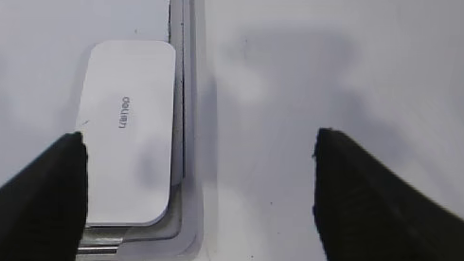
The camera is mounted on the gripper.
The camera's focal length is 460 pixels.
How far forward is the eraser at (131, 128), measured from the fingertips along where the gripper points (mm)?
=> 146
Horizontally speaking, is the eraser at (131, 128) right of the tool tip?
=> No
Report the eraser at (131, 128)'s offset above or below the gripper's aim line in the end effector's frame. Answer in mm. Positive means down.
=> 82
